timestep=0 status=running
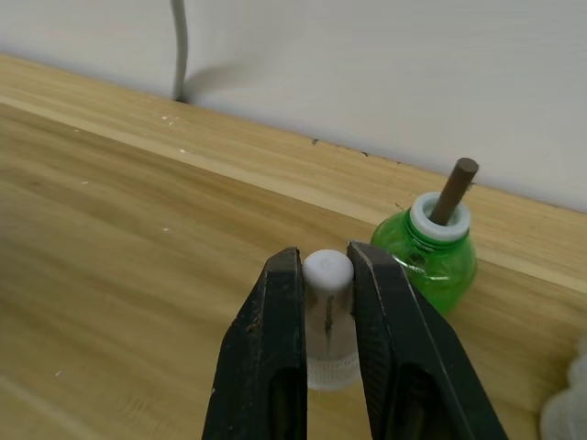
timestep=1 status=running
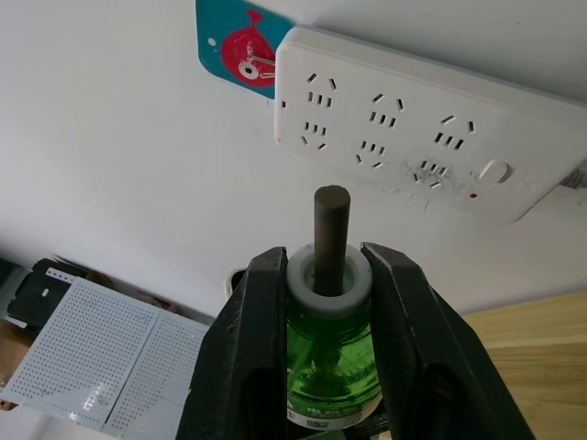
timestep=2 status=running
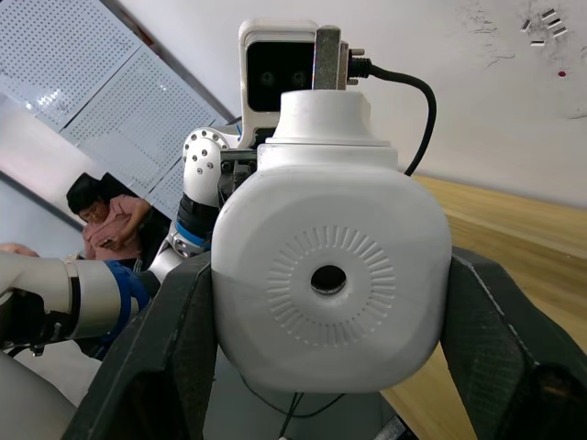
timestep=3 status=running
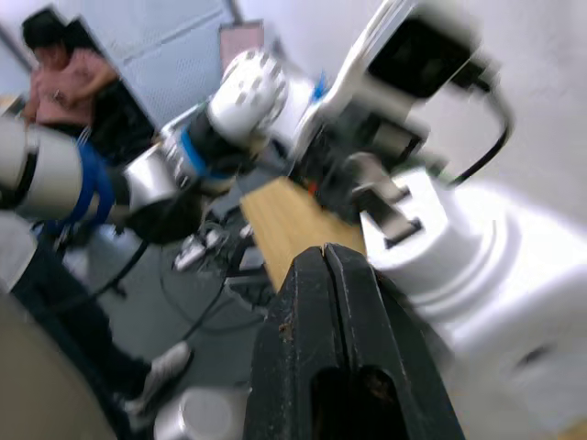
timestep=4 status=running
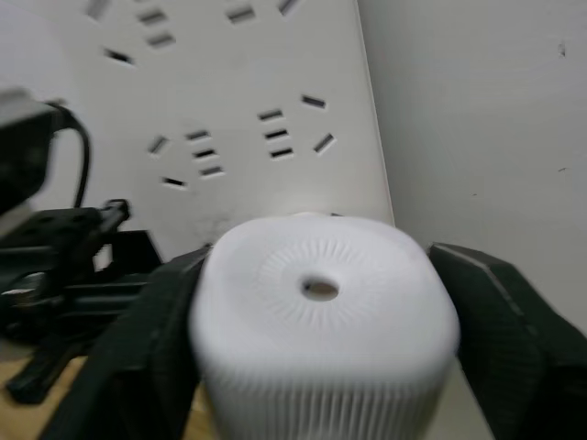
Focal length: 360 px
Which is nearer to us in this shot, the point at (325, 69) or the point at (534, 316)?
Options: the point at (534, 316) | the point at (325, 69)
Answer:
the point at (534, 316)
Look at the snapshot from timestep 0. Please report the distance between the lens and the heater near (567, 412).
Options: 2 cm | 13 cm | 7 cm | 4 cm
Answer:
13 cm
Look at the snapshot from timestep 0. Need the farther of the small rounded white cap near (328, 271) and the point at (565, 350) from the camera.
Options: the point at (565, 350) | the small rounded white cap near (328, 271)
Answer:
the point at (565, 350)
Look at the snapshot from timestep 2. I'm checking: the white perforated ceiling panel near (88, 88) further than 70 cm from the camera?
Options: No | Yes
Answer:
Yes
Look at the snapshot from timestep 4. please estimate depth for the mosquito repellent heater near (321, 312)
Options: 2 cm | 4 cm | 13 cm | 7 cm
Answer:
7 cm
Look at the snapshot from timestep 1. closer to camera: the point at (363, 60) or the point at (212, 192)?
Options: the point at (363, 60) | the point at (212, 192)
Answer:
the point at (363, 60)
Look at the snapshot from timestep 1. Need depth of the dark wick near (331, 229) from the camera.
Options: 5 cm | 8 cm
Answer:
8 cm
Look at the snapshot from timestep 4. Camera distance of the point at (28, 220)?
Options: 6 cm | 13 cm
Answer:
13 cm
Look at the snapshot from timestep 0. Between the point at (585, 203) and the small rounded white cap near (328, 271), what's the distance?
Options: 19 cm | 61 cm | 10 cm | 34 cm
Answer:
19 cm
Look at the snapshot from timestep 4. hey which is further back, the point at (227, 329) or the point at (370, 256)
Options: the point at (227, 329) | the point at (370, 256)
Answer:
the point at (370, 256)
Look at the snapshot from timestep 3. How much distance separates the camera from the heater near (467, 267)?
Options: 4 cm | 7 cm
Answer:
7 cm
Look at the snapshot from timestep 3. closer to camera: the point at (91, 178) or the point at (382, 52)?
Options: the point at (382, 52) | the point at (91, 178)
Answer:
the point at (382, 52)
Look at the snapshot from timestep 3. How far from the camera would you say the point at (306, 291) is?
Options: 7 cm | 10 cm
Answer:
7 cm
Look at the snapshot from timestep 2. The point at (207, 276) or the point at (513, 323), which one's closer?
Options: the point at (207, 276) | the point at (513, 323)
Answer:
the point at (513, 323)
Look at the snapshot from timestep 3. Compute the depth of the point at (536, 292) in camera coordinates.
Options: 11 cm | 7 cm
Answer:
7 cm
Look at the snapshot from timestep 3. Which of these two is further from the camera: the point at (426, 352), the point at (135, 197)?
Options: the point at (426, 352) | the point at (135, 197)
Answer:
the point at (135, 197)
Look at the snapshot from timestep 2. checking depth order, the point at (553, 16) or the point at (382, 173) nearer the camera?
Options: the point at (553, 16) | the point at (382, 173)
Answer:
the point at (382, 173)
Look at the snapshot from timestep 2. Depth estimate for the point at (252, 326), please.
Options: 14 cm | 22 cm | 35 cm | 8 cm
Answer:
8 cm
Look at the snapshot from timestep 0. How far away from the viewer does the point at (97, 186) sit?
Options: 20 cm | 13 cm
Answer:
20 cm
